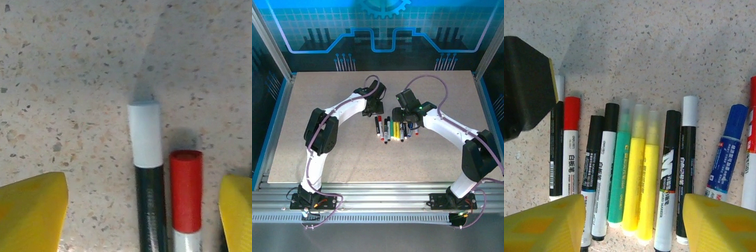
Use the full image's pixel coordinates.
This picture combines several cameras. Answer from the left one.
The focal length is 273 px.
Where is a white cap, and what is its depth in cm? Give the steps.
Pixel: (145, 134)
Edge pixels: (143, 101), (147, 167)
Size in the image = √((147 − 143)² + (167 − 101)²) = 66 px
True size ≈ 3.2 cm
Distance = focal length × true size / size in the image = 273 × 3.2 / 66 = 13.2 cm
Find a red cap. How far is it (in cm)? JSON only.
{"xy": [186, 190], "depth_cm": 13.4}
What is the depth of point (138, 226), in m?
0.139
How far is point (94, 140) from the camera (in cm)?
14.1
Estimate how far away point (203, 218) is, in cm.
15.1
